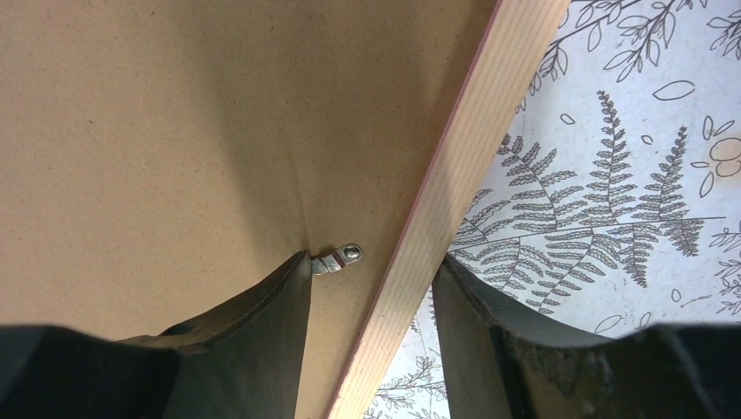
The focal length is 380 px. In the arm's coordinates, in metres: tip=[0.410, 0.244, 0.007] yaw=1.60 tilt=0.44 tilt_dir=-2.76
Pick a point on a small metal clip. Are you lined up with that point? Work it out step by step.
Small metal clip: pixel (346, 255)
Spot straight below the gripper: (372, 260)
Error right in the image: about -0.009 m
Error up in the image: about 0.003 m
Image right, in the arm's axes = (cos(yaw), sin(yaw)) = (cos(1.60), sin(1.60)) = (-0.029, 1.000)
Image up, in the arm's axes = (-sin(yaw), cos(yaw)) = (-1.000, -0.029)
Move = error right * image right + error up * image up = -0.009 * (-0.029, 1.000) + 0.003 * (-1.000, -0.029) = (-0.003, -0.009) m
Goal = tip + move = (0.410, 0.244) + (-0.003, -0.009) = (0.407, 0.235) m
Distance to move = sqrt((-0.003)^2 + (-0.009)^2) = 0.009 m
Lined up (within 0.02 m)? 0.009 < 0.02, so yes
